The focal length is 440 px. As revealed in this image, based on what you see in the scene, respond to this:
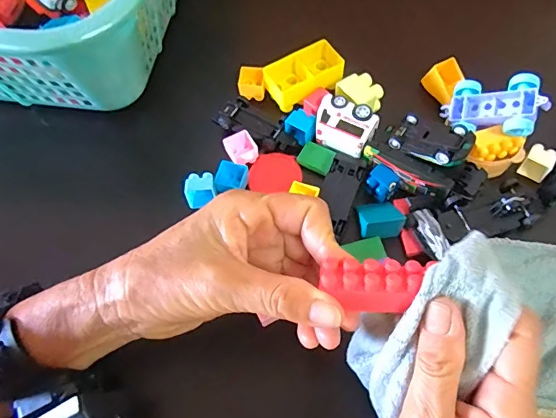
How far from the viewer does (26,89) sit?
0.363 m

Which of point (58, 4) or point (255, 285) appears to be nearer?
point (255, 285)

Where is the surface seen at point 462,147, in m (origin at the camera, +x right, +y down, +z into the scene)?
(0.129, -0.041, 0.301)

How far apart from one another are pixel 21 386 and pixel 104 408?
0.043m

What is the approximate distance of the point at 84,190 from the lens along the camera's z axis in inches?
15.53

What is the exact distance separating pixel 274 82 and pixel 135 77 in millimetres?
107

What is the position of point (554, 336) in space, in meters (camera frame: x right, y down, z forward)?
(0.180, 0.084, 0.265)

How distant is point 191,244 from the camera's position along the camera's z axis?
220 mm

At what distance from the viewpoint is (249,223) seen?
224 mm

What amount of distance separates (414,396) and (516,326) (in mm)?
56

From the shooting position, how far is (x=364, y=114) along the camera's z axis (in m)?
0.334

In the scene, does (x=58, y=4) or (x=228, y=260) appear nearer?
(x=228, y=260)

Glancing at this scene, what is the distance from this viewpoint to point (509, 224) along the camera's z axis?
30.9 cm

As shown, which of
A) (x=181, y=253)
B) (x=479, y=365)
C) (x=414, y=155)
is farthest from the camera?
(x=414, y=155)

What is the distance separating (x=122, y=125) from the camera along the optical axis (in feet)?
1.384

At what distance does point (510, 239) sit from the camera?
0.991 ft

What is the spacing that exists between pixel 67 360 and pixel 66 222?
17.4cm

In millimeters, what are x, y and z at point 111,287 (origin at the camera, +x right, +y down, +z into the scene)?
(-80, 40, 220)

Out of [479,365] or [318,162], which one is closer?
[479,365]

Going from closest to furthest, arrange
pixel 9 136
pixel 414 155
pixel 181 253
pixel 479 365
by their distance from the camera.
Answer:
pixel 479 365 < pixel 181 253 < pixel 414 155 < pixel 9 136

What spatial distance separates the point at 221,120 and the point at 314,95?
0.077 m

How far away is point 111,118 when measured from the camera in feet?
1.375

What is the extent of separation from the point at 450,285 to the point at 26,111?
0.366m
